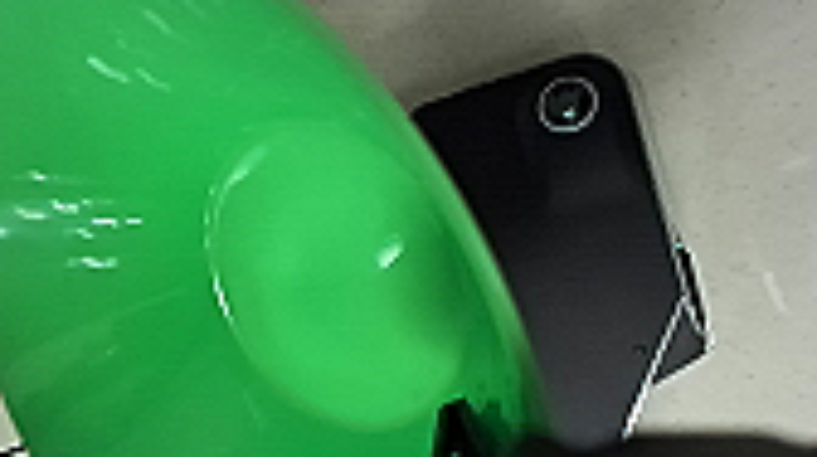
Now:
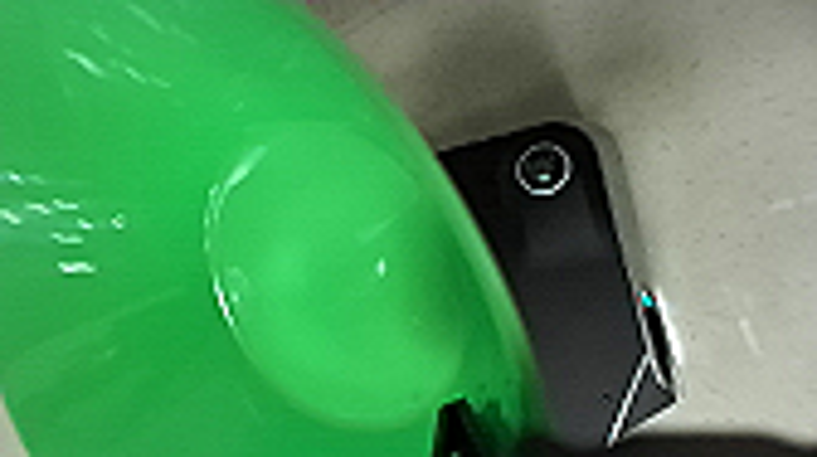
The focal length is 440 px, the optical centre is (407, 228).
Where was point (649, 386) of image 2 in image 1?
[683, 332]
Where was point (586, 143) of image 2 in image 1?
[614, 73]
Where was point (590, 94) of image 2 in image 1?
[605, 41]
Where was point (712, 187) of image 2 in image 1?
[736, 135]
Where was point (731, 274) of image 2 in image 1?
[756, 226]
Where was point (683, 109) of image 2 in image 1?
[705, 53]
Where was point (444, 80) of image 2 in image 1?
[449, 32]
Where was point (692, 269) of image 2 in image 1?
[714, 223]
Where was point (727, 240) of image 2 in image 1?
[751, 191]
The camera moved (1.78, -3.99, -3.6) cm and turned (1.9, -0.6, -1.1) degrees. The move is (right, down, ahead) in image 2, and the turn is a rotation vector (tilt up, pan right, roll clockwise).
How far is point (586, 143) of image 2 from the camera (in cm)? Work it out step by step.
In image 1: (614, 73)
Lens distortion: small
Corrected for the turn = (614, 73) rotated by (-1.9, 0.6, 1.1) degrees = (620, 92)
Parallax in y = 92 - 143 = -51 px
Pixels from centre = 92 - 228 = -136 px
Depth = (focal length * move down - pixels from centre * move ahead) / parallax = (440 * (-3.99) - (-136) * (-3.6)) / (-51) = (-1755.6 - 489.6) / (-51) = -2245.2 / (-51) = 44.0 cm
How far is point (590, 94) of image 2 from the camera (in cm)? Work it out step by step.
In image 1: (605, 41)
Lens distortion: small
Corrected for the turn = (605, 41) rotated by (-1.9, 0.6, 1.1) degrees = (611, 61)
Parallax in y = 61 - 94 = -33 px
Pixels from centre = 61 - 228 = -167 px
Depth = (focal length * move down - pixels from centre * move ahead) / parallax = (440 * (-3.99) - (-167) * (-3.6)) / (-33) = (-1755.6 - 601.2) / (-33) = -2356.8 / (-33) = 71.4 cm
